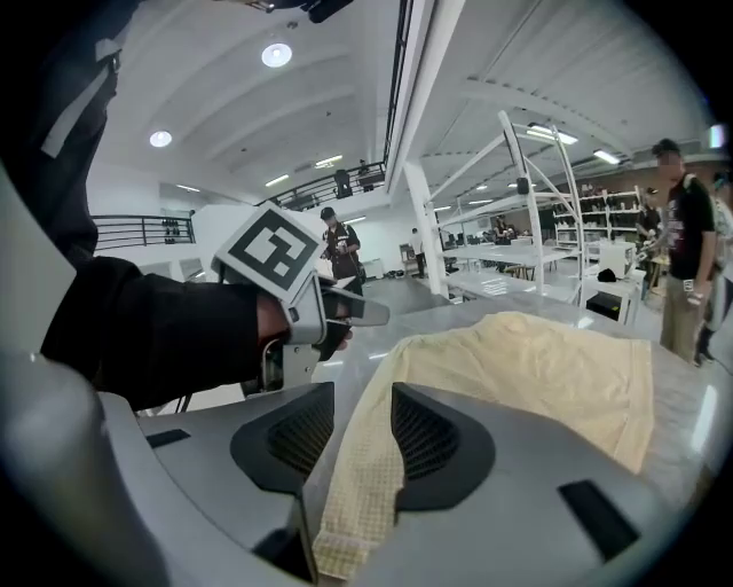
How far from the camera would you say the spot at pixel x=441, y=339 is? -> 346mm
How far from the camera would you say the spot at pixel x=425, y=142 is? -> 1841mm
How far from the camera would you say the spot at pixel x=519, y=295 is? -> 456mm
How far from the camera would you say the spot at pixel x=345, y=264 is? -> 2142mm
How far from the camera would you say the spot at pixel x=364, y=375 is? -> 341mm
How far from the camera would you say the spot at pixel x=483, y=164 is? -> 1123mm
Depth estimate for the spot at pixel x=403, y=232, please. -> 5742mm
